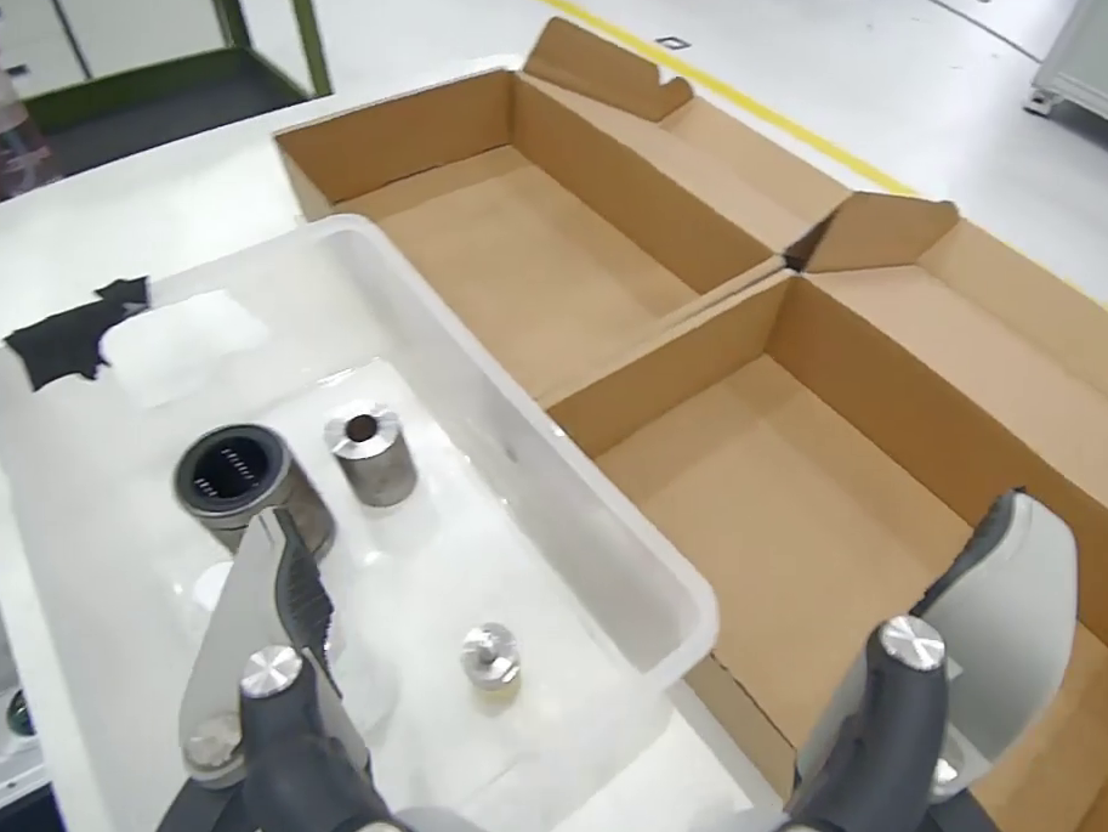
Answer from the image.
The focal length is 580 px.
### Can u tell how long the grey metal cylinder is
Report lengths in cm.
~5.7 centimetres

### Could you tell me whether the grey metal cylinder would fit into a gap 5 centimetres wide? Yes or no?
Yes

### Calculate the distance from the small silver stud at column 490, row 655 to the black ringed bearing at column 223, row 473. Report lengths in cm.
~15.8 centimetres

